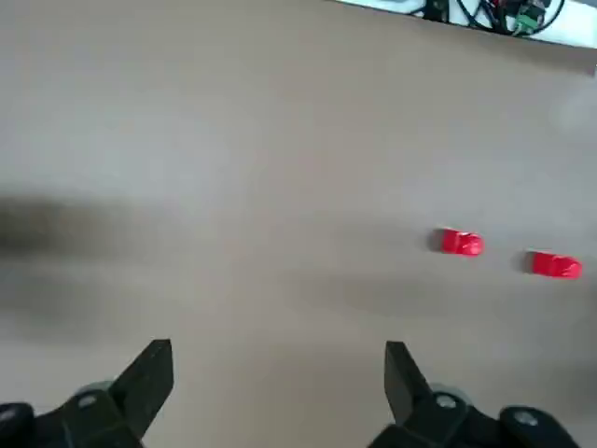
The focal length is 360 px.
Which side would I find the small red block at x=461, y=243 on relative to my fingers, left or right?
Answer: Right.
